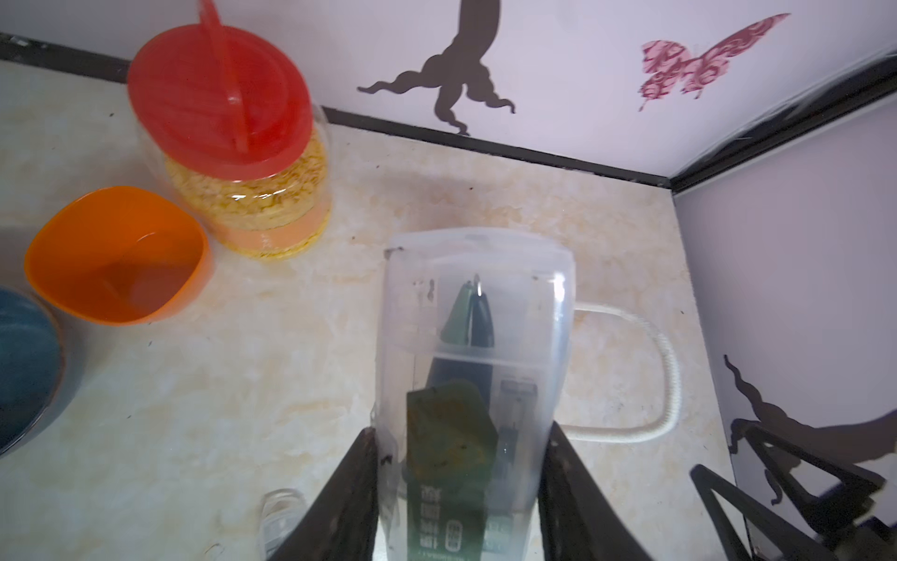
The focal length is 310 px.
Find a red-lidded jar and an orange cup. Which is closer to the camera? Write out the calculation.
Red-lidded jar: at (235, 127), depth ≈ 19.5 cm
Orange cup: at (119, 255), depth ≈ 32.5 cm
Depths: 19.5 < 32.5
Closer to the camera: red-lidded jar
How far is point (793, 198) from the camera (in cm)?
58.8
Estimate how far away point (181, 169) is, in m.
0.243
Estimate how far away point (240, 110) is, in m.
0.190
